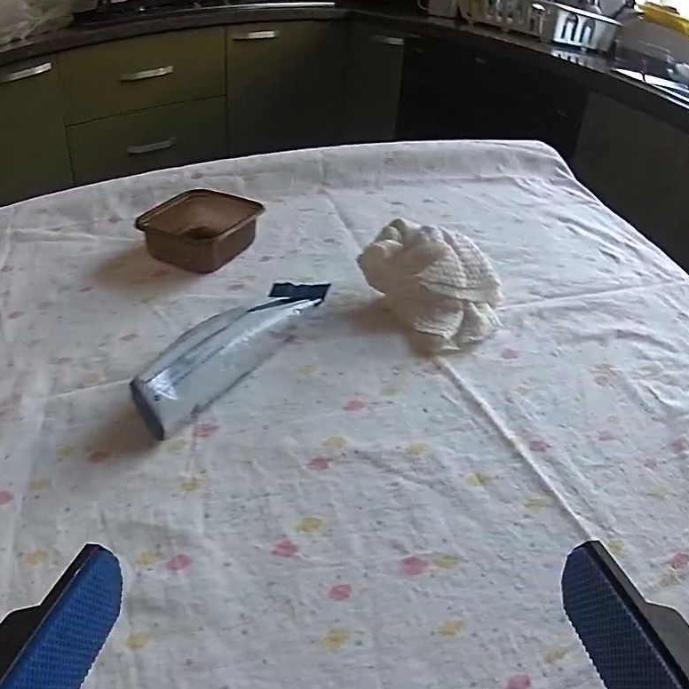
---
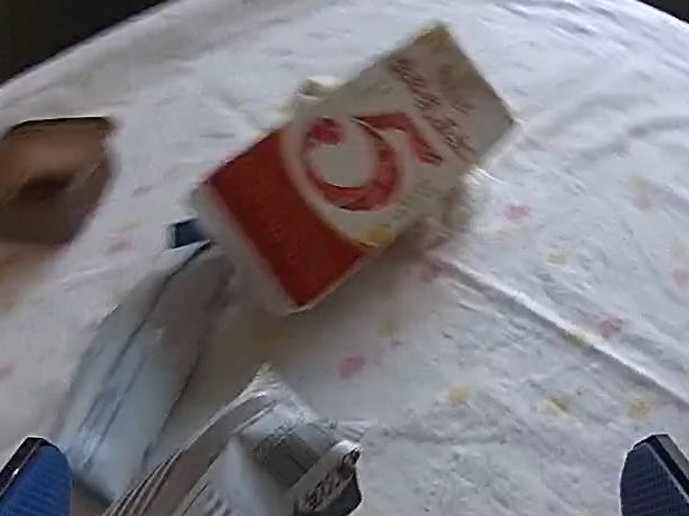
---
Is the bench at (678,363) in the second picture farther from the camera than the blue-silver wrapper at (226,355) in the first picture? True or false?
false
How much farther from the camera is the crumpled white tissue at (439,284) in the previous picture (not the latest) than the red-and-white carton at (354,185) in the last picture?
2.7 in
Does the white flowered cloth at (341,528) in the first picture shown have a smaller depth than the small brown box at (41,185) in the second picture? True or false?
true
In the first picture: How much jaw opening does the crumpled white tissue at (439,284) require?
3.4 in
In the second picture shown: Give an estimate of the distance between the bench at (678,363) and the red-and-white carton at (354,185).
4.9 in
